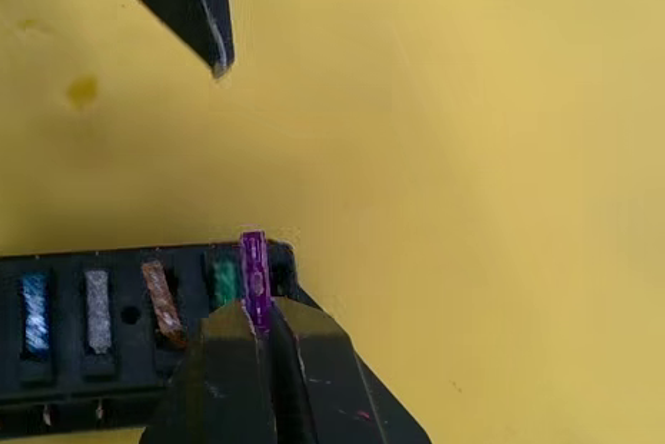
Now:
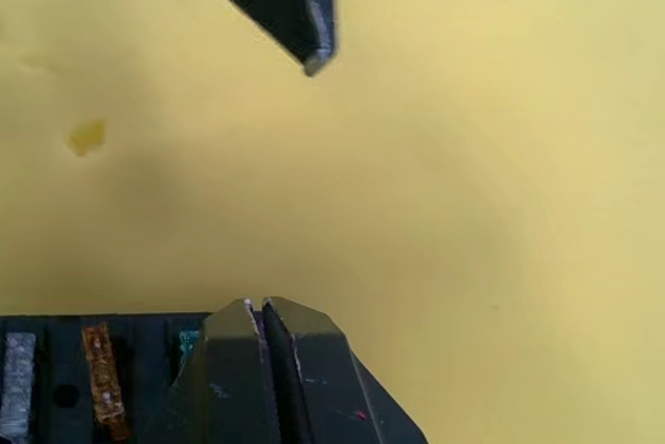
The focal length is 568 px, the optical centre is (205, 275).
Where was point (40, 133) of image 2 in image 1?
[41, 91]
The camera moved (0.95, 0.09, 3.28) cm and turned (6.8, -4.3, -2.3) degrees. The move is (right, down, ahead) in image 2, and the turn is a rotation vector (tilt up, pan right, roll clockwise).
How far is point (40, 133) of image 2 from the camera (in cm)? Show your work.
Same point in image 1: (41, 91)
Lens distortion: small
Corrected for the turn = (41, 91) rotated by (-6.8, 4.3, 2.3) degrees = (96, 160)
Disparity in x = 96 − 40 = 56 px
Pixels from centre = 96 − 205 = -109 px
Depth = (focal length × move right − pixels from centre × move ahead) / disparity = (568 × 0.95 − (-109) × 3.28) / 56 = (539.6 − (-357.52)) / 56 = 897.12 / 56 = 16.0 cm
